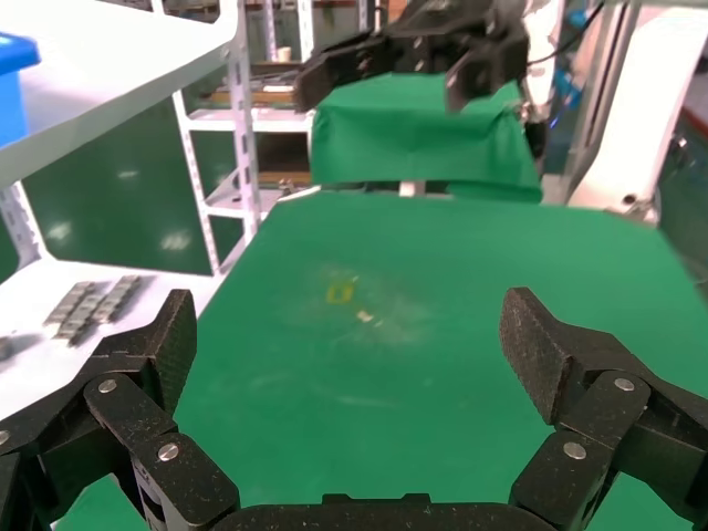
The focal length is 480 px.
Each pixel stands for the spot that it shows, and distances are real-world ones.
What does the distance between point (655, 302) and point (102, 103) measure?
651 mm

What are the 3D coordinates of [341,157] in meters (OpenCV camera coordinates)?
(-0.041, -0.320, 1.435)

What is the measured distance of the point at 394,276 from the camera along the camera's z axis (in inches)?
25.92

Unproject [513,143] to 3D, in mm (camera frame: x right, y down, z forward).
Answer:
(433, -334, 1358)

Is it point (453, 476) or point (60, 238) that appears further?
point (60, 238)

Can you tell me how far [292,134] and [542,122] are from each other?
967 mm

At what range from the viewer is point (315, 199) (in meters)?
0.837

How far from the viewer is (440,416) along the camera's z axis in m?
0.467

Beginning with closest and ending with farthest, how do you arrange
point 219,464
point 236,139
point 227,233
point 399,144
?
point 219,464 < point 236,139 < point 399,144 < point 227,233

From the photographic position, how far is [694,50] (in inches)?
61.43

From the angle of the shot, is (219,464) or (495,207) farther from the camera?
(495,207)

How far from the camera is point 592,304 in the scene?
24.35 inches

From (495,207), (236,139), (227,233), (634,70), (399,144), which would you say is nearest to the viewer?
(236,139)

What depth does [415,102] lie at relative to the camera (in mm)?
1392

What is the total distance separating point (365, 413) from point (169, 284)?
1.670 ft

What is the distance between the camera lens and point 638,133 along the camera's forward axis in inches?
67.89

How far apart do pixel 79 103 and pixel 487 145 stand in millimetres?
1190

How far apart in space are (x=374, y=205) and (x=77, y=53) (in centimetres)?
48.3

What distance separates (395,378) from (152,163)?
123.58 inches

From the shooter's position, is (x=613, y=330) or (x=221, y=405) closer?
(x=221, y=405)

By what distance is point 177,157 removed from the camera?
3257 mm

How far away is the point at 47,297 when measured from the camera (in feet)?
2.643

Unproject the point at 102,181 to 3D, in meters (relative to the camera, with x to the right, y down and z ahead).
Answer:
(-1.600, -0.532, 2.932)
